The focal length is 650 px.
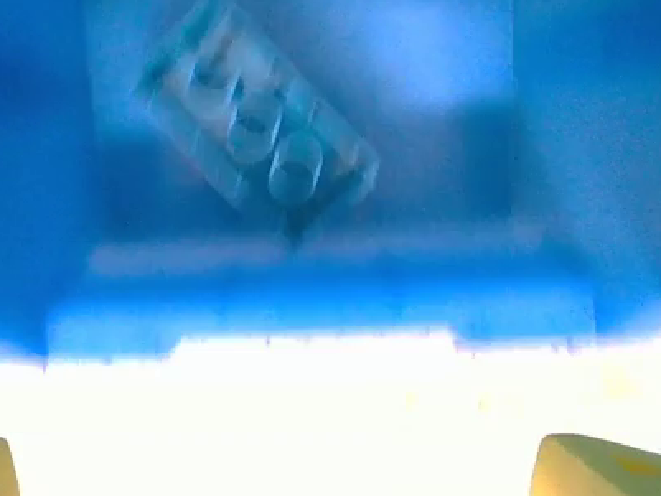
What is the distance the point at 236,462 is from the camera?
21.5 centimetres

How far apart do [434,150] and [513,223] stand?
1.20 inches

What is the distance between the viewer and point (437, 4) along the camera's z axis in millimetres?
183

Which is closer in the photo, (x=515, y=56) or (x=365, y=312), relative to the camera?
(x=365, y=312)

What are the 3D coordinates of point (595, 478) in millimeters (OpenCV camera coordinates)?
(31, 28, 81)

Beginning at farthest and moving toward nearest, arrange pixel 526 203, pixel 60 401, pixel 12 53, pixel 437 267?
pixel 60 401
pixel 526 203
pixel 437 267
pixel 12 53

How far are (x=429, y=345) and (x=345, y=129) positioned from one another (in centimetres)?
7.3

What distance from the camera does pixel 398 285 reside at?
0.506ft

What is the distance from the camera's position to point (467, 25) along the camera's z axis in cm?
18.5

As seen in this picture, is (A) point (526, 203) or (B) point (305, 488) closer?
(A) point (526, 203)

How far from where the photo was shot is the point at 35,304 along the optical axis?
14.4 cm

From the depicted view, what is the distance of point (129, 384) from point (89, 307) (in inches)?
2.63

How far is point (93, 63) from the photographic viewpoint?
182 mm

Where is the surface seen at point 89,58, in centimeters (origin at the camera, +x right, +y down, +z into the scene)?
(-7.1, -5.6, 18.2)

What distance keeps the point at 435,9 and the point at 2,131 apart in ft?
0.395

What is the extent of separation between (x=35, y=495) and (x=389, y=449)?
4.82 inches

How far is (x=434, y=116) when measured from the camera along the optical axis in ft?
0.623

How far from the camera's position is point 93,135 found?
18.3cm

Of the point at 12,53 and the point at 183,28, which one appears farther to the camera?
the point at 183,28

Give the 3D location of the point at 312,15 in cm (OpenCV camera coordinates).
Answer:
(-0.5, -6.6, 18.2)

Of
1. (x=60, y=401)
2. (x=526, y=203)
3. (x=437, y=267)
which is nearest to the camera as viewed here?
(x=437, y=267)

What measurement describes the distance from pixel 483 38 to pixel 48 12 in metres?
0.119

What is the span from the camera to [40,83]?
0.152 m
